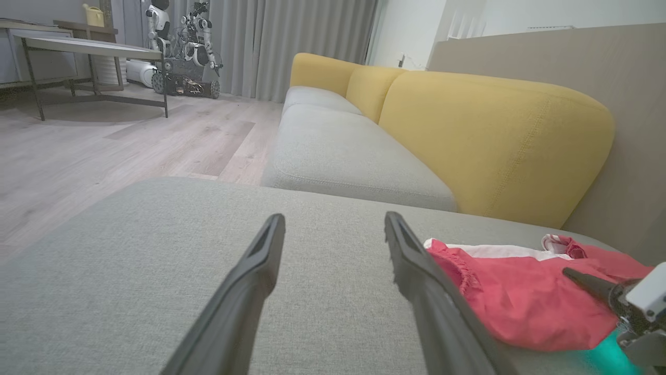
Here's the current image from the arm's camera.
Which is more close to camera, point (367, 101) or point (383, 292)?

Point (383, 292).

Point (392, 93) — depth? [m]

1.492 m.

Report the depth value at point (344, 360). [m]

0.213 m.

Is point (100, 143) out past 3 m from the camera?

Nope.

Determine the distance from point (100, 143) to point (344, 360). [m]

1.739 m.

